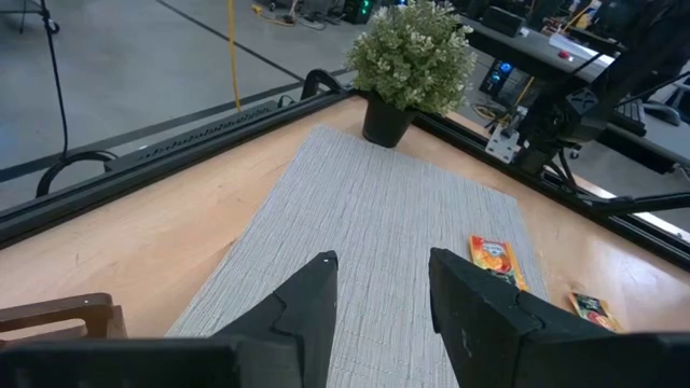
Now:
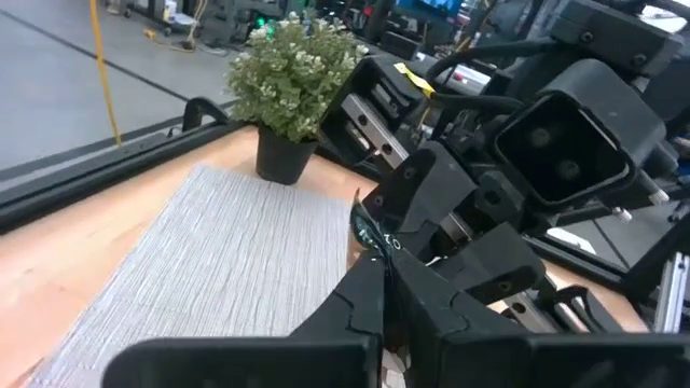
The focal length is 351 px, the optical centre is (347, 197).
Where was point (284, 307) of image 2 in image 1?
[385, 237]
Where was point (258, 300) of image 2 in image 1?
[365, 229]
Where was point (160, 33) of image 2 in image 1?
[266, 8]
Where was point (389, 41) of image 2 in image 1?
[492, 16]
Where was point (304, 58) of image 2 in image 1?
[417, 38]
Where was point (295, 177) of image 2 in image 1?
[395, 141]
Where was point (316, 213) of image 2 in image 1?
[411, 173]
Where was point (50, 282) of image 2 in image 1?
[232, 195]
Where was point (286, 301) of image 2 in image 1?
[386, 233]
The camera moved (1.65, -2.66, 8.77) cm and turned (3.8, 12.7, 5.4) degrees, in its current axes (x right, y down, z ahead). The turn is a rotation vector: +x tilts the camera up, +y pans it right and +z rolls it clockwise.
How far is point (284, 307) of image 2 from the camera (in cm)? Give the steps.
Same point in image 1: (385, 237)
Lens distortion: small
Corrected for the turn = (385, 237) rotated by (-3.8, -12.7, -5.4) degrees = (312, 261)
Shift in y = 261 − 307 = -46 px
Pixels from centre = 261 − 197 = 64 px
Depth = (focal length × move down − pixels from centre × move ahead) / shift = (351 × (-2.66) − 64 × 8.77) / (-46) = (-933.66 − 561.28) / (-46) = -1494.94 / (-46) = 32.5 cm
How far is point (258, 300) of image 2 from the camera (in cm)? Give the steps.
Same point in image 1: (365, 229)
Lens distortion: small
Corrected for the turn = (365, 229) rotated by (-3.8, -12.7, -5.4) degrees = (291, 255)
Shift in y = 255 − 300 = -45 px
Pixels from centre = 255 − 197 = 58 px
Depth = (focal length × move down − pixels from centre × move ahead) / shift = (351 × (-2.66) − 58 × 8.77) / (-45) = (-933.66 − 508.66) / (-45) = -1442.32 / (-45) = 32.1 cm
